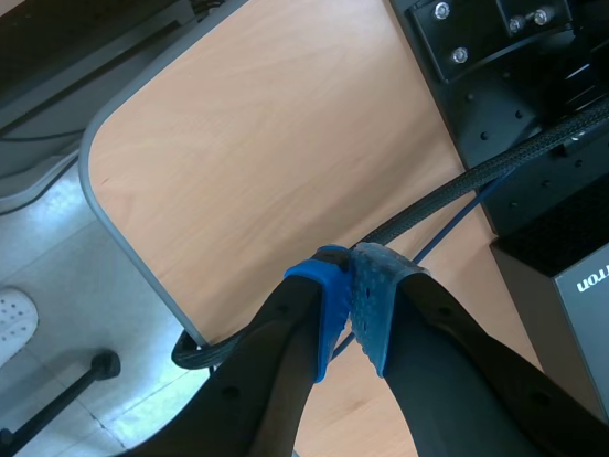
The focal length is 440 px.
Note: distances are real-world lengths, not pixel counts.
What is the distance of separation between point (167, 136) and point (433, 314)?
24.8cm

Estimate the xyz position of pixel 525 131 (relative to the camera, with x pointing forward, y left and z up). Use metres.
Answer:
(0.320, -0.164, 0.072)

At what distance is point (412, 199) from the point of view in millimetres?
327

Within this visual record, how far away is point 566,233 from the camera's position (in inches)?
11.92

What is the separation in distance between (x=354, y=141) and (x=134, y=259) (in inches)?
6.98

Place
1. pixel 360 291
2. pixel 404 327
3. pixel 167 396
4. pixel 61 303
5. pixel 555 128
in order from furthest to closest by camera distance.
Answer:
pixel 167 396
pixel 61 303
pixel 555 128
pixel 360 291
pixel 404 327

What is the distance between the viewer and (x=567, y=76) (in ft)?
1.00

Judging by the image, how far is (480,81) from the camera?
0.997 ft

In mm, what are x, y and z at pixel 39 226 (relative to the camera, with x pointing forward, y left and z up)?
(995, 606, 4)

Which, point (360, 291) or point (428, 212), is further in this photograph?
point (428, 212)

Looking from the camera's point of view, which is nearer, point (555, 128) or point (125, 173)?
point (555, 128)

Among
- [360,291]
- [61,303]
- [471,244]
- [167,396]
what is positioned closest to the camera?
[360,291]

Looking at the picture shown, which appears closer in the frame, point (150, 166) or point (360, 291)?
point (360, 291)

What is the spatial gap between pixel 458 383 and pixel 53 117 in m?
0.60

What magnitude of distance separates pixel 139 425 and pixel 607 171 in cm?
121.3

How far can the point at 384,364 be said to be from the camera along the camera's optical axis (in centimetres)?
10.8

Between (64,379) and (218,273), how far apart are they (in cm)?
100.6

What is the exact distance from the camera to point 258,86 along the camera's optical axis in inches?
11.48

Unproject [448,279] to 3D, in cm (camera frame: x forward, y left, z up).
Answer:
(34.7, -11.6, -4.2)

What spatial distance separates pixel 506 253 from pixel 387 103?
0.14 metres

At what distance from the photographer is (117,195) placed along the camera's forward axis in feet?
0.97

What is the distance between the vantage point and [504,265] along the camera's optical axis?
335 millimetres

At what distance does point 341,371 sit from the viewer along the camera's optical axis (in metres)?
0.35
